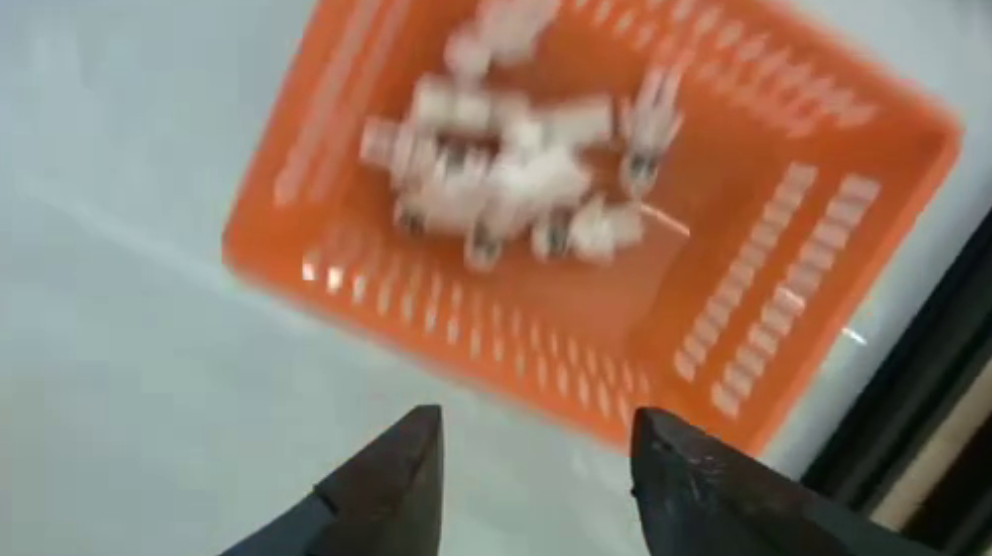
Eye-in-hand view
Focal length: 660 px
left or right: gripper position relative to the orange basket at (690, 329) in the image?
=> left
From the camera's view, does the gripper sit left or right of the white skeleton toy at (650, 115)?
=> left
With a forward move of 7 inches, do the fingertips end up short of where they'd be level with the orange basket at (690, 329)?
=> Nope
